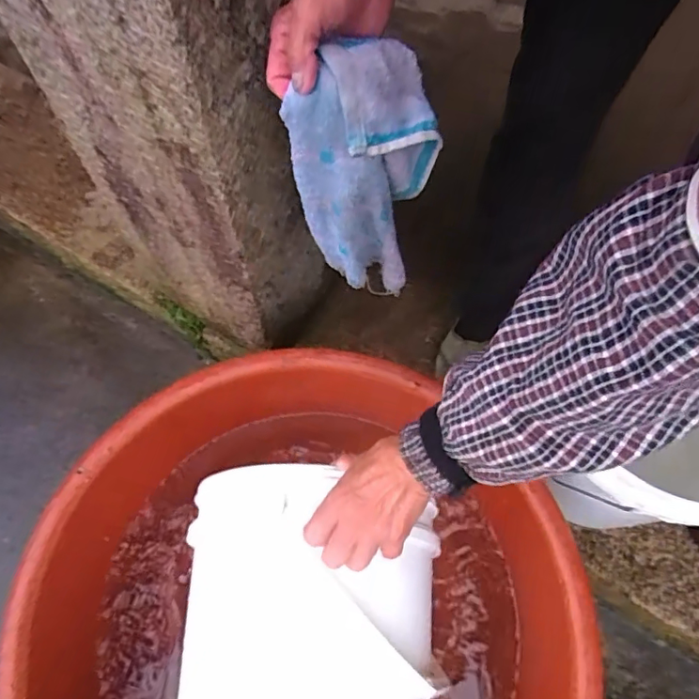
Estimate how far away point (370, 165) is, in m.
0.463
